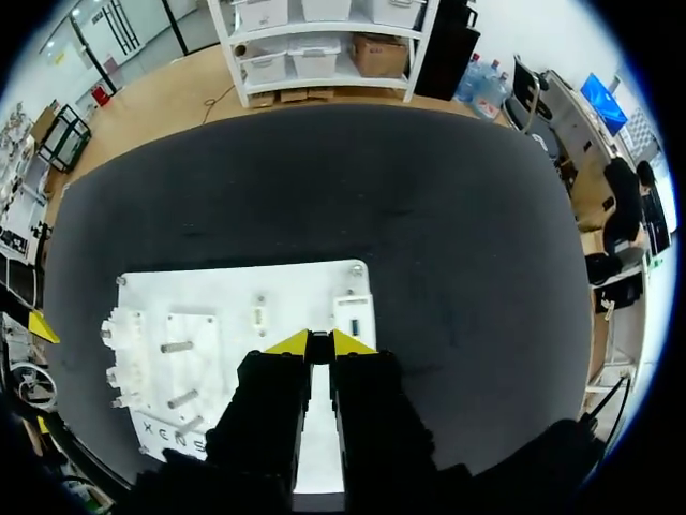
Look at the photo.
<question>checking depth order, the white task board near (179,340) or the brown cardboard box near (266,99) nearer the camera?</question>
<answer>Looking at the white task board near (179,340) and the brown cardboard box near (266,99), what sits nearer the lens is the white task board.</answer>
